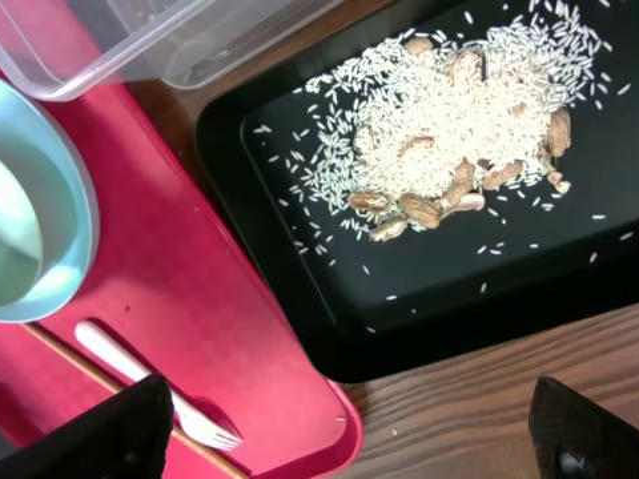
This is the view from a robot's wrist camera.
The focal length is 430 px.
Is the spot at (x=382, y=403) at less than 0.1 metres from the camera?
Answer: No
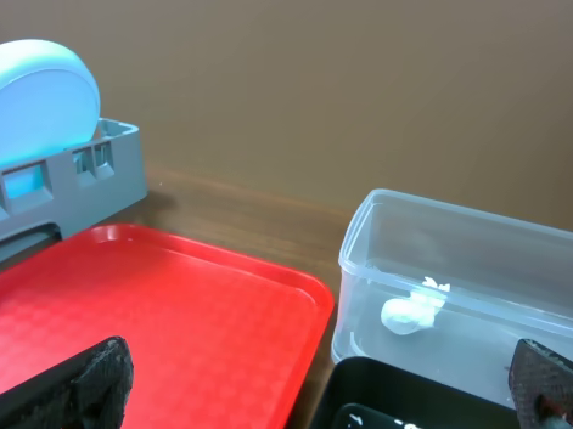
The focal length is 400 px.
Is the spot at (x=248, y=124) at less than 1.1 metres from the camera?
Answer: Yes
